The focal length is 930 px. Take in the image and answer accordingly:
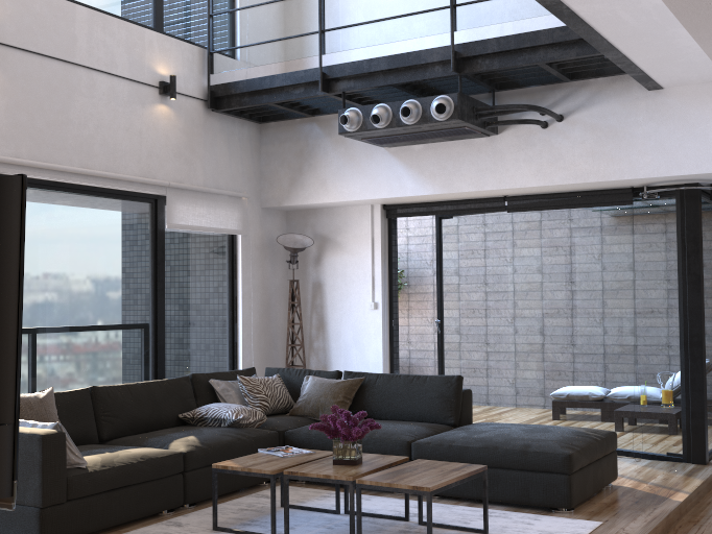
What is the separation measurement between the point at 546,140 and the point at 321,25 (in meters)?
1.90

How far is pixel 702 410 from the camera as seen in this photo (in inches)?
267

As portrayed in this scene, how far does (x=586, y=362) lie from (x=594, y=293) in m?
0.56

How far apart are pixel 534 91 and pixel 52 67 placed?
346cm

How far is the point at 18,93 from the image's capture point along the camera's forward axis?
233 inches

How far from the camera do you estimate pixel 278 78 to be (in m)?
7.24

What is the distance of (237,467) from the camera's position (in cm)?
483

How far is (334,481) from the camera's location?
4573 millimetres

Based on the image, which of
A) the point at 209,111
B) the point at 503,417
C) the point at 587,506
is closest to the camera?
the point at 587,506

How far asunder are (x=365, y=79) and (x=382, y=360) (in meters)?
2.46

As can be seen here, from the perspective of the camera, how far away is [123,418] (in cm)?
591

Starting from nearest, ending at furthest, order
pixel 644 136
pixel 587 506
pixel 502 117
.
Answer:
1. pixel 587 506
2. pixel 644 136
3. pixel 502 117

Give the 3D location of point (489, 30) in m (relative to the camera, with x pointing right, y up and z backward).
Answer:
(1.08, 1.93, -7.57)

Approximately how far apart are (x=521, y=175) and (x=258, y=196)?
2.42 meters

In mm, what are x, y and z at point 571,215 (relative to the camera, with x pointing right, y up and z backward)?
(1768, 424, -7642)

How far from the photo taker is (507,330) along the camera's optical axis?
26.6 ft

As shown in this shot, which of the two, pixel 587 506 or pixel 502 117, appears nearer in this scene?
pixel 587 506

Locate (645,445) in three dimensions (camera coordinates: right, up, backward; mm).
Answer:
(2208, -1366, -7128)

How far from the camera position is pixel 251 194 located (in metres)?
8.07

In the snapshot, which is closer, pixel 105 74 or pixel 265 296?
pixel 105 74

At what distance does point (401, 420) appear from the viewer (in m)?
6.55

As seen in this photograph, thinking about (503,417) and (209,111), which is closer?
(209,111)

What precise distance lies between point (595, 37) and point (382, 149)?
8.83 feet
